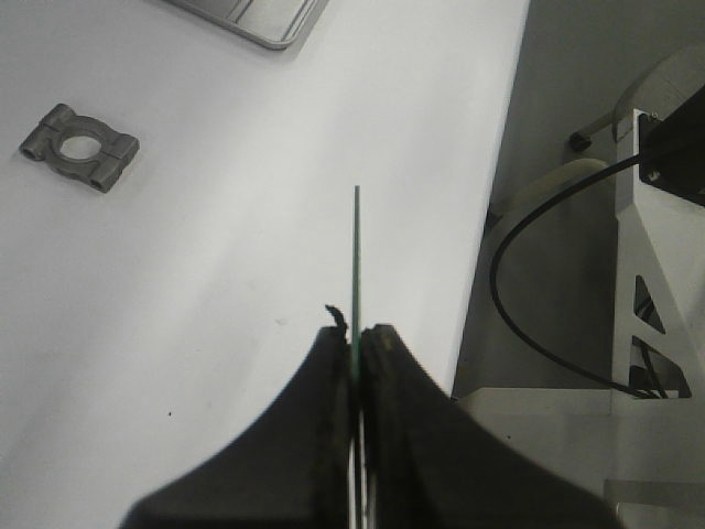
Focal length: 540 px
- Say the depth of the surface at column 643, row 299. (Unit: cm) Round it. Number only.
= 45
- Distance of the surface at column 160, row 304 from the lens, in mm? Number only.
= 301
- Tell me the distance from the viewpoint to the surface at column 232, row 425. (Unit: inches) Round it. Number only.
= 11
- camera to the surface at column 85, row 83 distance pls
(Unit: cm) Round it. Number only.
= 35
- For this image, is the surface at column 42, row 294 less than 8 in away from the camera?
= Nope.
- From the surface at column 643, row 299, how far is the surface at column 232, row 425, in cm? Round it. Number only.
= 35
